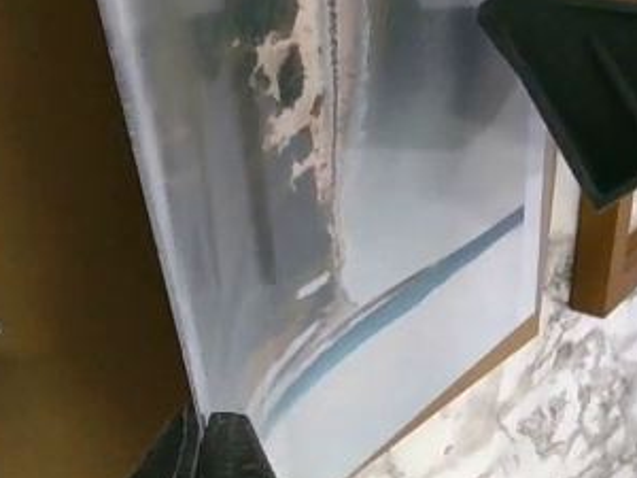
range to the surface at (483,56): 33 cm
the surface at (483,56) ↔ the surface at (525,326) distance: 16 cm
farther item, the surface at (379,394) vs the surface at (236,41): the surface at (379,394)
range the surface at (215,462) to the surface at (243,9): 14 cm
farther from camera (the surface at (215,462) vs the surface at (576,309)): the surface at (576,309)
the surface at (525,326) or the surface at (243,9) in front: the surface at (243,9)
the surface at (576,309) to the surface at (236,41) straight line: 32 cm
